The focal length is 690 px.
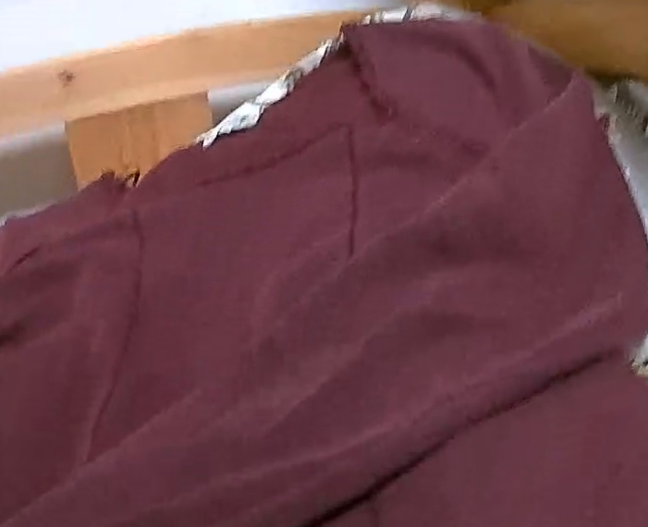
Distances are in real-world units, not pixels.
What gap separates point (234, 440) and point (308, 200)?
0.496 ft

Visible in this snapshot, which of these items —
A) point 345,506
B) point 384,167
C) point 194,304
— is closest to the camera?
point 345,506

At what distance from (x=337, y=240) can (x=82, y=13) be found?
0.385m

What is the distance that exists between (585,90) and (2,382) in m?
0.347

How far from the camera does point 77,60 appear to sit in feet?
1.685

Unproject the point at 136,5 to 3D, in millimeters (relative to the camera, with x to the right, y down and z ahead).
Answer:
(-158, -243, 582)

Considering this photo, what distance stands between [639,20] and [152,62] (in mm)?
365

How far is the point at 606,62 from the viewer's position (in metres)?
0.456

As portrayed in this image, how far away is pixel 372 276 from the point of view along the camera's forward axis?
1.022ft

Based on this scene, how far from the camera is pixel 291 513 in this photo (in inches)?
9.03

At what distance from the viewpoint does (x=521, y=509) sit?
0.199 meters

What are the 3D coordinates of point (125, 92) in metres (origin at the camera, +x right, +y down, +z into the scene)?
(-0.153, -0.144, 0.532)

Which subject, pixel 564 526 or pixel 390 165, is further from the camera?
pixel 390 165

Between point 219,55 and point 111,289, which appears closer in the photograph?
point 111,289

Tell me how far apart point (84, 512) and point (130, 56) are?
39.6 cm

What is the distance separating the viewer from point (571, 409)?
236 mm

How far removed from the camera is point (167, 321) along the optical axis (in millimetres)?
326

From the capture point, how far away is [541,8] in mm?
522

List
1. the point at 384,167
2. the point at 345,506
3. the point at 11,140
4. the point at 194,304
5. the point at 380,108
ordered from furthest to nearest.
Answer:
1. the point at 11,140
2. the point at 380,108
3. the point at 384,167
4. the point at 194,304
5. the point at 345,506

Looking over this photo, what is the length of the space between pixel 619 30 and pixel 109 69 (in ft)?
1.255

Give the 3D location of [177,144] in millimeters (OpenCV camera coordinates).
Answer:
(-117, -101, 556)

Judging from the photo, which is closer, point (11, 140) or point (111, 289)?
point (111, 289)

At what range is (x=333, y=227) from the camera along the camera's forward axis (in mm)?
348
